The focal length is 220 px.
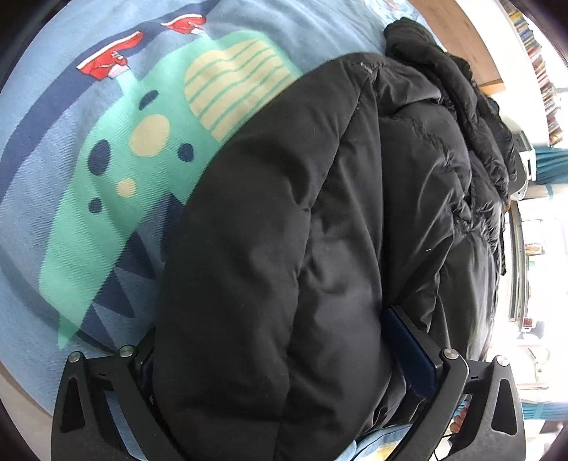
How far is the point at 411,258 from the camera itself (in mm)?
100

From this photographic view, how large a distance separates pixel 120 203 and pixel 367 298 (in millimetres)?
113

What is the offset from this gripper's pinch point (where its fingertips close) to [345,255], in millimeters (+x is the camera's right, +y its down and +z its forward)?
(24, -29, -46)

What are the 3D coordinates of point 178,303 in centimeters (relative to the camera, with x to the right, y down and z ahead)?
(-3.5, 2.0, 6.3)

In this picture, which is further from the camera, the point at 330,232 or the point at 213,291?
the point at 330,232

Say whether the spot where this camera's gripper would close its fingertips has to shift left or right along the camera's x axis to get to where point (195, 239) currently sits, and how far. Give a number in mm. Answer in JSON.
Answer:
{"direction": "left", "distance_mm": 31}

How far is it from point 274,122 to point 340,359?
0.099 metres

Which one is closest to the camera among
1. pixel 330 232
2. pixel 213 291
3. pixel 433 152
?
pixel 213 291

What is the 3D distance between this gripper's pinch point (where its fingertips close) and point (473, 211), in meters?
0.166

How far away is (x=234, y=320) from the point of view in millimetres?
61

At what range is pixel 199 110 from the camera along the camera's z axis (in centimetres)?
8.7

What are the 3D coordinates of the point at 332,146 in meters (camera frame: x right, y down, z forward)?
(0.019, -0.041, 0.086)

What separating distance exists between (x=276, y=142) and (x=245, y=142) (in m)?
0.013

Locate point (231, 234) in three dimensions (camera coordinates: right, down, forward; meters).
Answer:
(-0.018, -0.002, 0.068)

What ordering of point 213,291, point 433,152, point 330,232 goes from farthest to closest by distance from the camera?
point 433,152 > point 330,232 > point 213,291

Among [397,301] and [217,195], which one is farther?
[397,301]

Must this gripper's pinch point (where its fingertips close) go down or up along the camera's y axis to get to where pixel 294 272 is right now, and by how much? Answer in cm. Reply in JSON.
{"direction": "up", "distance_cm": 2.4}

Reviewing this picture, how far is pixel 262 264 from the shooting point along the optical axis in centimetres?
6.8

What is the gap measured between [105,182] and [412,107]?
7.39 inches

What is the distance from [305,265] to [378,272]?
39 millimetres

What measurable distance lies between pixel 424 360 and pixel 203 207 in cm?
10.0

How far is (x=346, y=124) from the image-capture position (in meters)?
0.092

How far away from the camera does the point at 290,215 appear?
7.5 cm

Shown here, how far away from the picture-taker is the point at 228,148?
0.269 feet

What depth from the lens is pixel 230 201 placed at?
7.1 centimetres

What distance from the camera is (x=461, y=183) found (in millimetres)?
123
